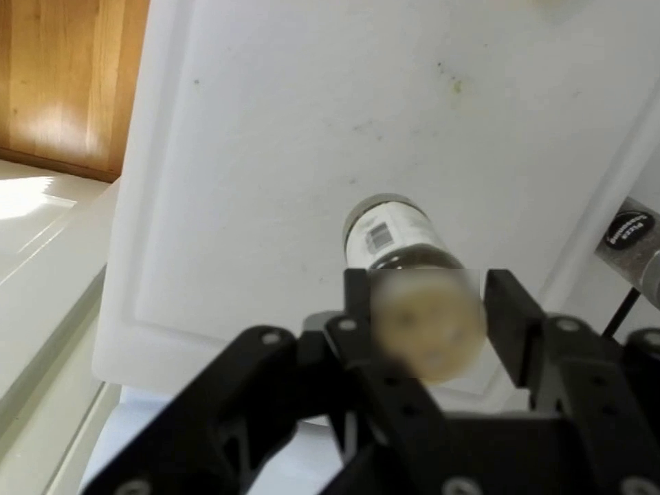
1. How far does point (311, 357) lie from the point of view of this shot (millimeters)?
Depth: 121 millimeters.
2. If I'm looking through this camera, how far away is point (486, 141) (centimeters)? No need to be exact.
Maybe 28 centimeters.
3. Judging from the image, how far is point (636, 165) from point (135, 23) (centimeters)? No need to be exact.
About 114 centimeters.
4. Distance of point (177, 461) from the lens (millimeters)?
83 millimeters from the camera.
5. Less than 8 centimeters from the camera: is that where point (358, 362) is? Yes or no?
no
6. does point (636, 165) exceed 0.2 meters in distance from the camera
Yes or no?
yes
